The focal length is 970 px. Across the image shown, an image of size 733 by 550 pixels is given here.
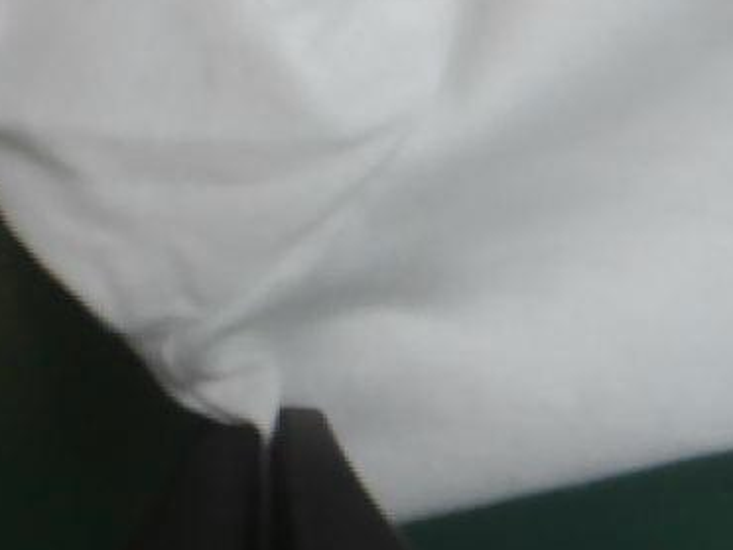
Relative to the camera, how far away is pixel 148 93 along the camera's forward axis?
122mm

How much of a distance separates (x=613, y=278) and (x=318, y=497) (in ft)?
0.225

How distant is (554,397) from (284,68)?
0.199 ft

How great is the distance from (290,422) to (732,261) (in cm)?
7.5

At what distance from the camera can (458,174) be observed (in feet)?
0.445

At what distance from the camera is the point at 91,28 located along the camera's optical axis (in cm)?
12.1

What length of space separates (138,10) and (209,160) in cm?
2.1

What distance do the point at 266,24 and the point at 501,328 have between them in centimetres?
5.4

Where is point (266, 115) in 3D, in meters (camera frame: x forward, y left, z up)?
(0.124, 0.013, 0.021)

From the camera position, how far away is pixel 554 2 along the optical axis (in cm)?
13.4

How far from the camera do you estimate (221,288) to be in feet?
0.412

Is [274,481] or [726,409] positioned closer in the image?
[274,481]

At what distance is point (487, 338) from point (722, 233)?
3.9 cm

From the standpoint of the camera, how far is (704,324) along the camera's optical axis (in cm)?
15.0

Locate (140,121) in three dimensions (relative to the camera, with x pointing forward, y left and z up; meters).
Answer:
(0.122, 0.029, 0.020)

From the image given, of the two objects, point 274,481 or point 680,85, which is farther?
point 680,85

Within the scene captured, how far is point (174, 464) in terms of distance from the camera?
0.155 meters

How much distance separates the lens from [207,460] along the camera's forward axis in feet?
0.330

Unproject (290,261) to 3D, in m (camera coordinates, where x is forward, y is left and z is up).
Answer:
(0.128, 0.010, 0.002)

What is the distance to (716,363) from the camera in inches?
5.93
